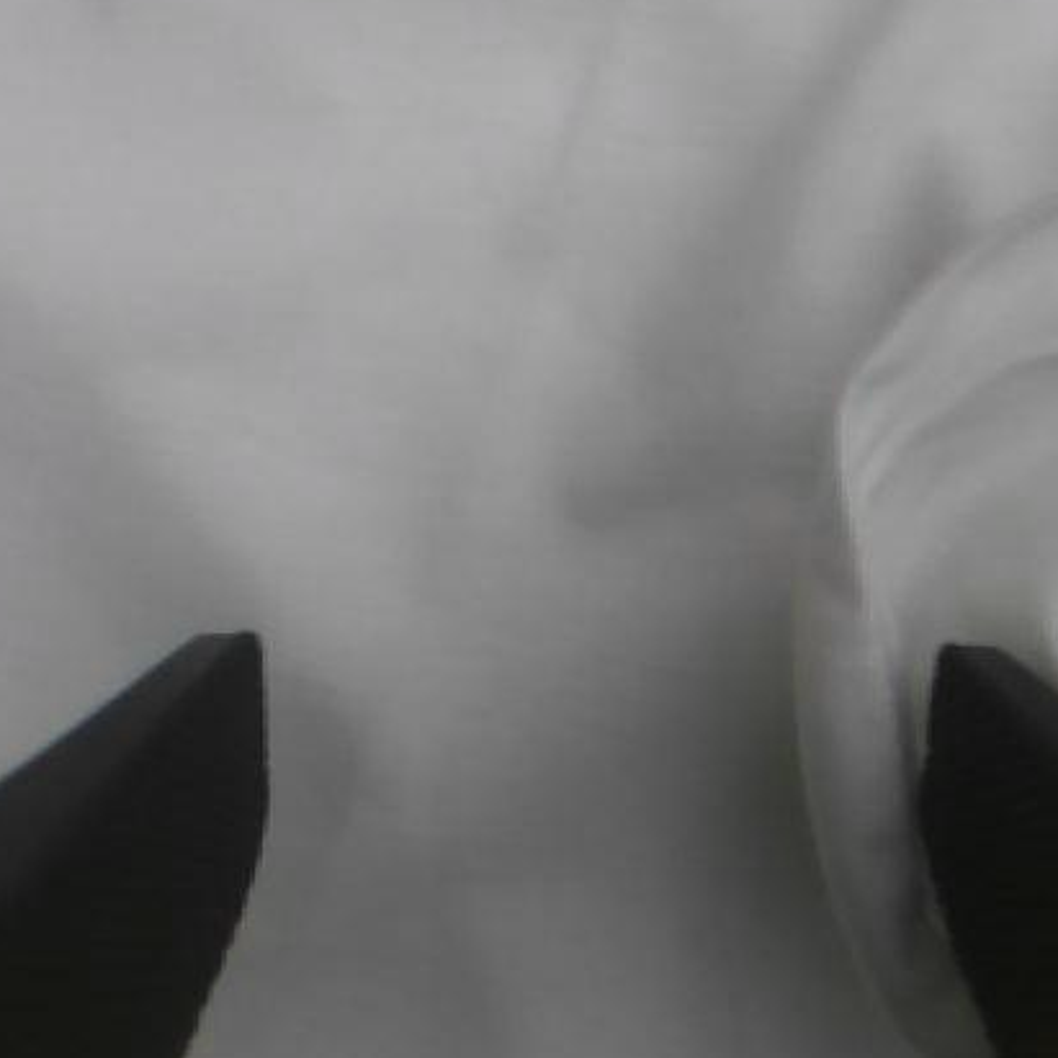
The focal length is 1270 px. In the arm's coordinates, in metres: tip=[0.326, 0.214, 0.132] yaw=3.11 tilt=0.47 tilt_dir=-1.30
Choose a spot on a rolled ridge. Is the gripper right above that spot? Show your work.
Rolled ridge: at (863, 714)
Going straight down, the gripper lands at: (638, 673)
Gap right in the image ≈ 0.026 m
Gap up in the image ≈ 0.000 m
Image right, in the arm's axes = (cos(yaw), sin(yaw)) = (cos(3.11), sin(3.11)) = (-1.000, 0.032)
Image up, in the arm's axes = (-sin(yaw), cos(yaw)) = (-0.032, -1.000)
Move = gap right × image right + gap up × image up = 0.026 × (-1.000, 0.032) + 0.000 × (-0.032, -1.000) = (-0.026, 0.001) m
Target = tip + move = (0.326, 0.214) + (-0.026, 0.001) = (0.300, 0.215) m
Length of the move = √((-0.026)² + 0.001²) = 0.026 m
Lined up (within 0.02 m)? 0.026 ≥ 0.02, so no
